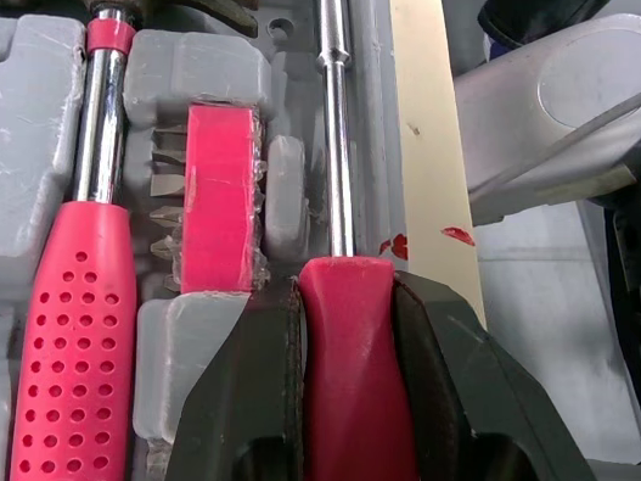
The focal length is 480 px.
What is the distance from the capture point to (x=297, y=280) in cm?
9.8

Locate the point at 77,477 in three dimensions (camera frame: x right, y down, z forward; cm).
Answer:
(-4.7, 4.6, 9.1)

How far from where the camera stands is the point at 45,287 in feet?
0.325

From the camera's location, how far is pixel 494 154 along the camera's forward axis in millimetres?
278

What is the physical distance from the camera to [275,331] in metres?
0.075

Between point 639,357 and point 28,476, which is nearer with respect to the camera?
point 28,476

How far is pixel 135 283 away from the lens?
10.7 cm

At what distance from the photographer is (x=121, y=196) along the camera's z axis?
0.373ft

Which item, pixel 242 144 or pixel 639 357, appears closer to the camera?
pixel 242 144

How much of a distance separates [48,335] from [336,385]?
0.061m

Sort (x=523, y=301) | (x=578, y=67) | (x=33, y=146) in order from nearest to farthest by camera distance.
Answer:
(x=33, y=146)
(x=578, y=67)
(x=523, y=301)

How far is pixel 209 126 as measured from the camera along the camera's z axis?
0.113 m

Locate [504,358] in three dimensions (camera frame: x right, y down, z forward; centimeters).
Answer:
(2.6, 1.7, 6.8)

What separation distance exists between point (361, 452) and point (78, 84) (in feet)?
0.346

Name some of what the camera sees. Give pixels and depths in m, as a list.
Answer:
- red bit holder [219, 194]: 0.109 m
- hammer [97, 194]: 0.107 m
- screwdriver [335, 169]: 0.117 m

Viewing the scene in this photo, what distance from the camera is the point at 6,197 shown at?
0.103m

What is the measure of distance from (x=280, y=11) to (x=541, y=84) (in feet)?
0.579

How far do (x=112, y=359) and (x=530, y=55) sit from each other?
0.881ft
